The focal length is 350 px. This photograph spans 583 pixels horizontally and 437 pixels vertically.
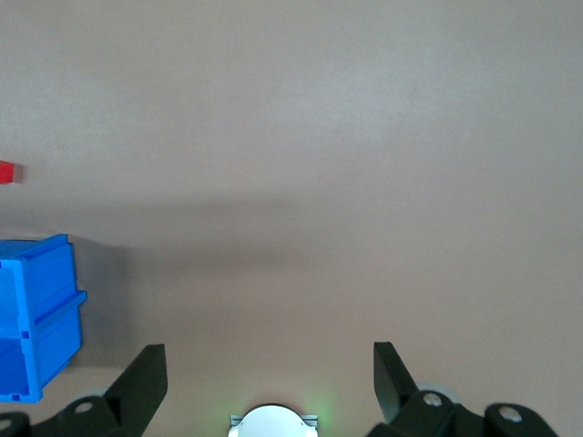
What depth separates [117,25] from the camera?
23.21 inches

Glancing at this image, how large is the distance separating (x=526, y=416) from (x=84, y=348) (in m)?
0.84

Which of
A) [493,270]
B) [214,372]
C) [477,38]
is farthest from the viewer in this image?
[214,372]

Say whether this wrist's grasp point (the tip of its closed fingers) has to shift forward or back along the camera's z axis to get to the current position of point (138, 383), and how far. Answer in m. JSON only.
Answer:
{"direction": "back", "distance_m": 0.041}

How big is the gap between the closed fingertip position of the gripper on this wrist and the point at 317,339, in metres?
0.57

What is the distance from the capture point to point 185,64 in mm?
599

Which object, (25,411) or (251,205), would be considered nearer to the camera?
(251,205)

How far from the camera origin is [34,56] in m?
0.61

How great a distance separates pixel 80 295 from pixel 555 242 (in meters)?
0.90

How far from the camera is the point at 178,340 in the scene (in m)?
0.72

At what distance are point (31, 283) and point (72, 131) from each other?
27.3cm

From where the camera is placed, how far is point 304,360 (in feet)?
2.35

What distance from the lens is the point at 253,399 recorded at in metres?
0.74

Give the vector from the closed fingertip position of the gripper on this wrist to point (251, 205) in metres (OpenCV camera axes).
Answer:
(-0.066, -0.087, 0.487)

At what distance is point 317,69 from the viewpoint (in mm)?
594

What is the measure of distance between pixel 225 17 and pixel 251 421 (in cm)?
75.8

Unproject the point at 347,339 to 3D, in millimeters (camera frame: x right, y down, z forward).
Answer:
(107, 238, 703)

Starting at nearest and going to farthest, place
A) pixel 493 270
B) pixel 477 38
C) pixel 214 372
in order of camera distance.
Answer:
pixel 477 38 < pixel 493 270 < pixel 214 372

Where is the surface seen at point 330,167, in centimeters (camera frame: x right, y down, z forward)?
(6.5, -9.3, 63.0)

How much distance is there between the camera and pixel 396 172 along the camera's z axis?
0.63m

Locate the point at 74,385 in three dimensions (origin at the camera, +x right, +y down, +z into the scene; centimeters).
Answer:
(-47.2, 35.6, 75.0)

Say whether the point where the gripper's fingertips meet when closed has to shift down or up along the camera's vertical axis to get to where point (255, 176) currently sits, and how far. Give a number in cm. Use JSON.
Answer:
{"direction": "up", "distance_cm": 13.9}

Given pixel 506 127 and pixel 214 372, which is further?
pixel 214 372

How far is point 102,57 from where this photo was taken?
23.70 inches

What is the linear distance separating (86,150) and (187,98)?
21.3cm

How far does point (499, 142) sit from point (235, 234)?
0.50m

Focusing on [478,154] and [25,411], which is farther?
[25,411]
